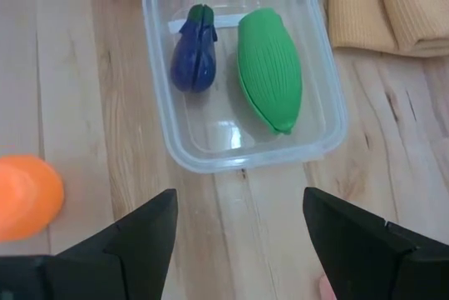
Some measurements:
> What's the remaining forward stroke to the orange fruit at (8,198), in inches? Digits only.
1.4
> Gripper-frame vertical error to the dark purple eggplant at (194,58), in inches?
2.0 up
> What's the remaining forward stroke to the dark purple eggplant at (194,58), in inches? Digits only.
4.2
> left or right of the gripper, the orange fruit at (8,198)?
left
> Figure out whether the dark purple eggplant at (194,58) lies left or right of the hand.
left
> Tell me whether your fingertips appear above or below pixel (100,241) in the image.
above
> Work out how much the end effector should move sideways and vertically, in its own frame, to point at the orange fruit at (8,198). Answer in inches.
5.0 left, 0.8 down
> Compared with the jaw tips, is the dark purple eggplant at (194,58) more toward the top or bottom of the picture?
top
